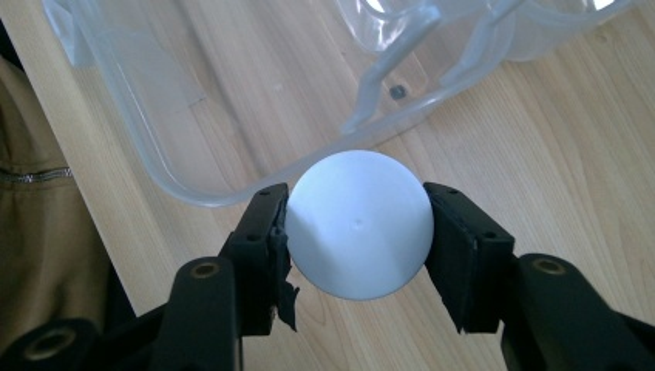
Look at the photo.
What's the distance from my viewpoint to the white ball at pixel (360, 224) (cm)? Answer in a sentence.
The z-distance from the camera to the white ball at pixel (360, 224) is 7.9 cm.
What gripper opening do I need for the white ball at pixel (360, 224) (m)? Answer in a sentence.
Edge to edge, the white ball at pixel (360, 224) spans 0.035 m.
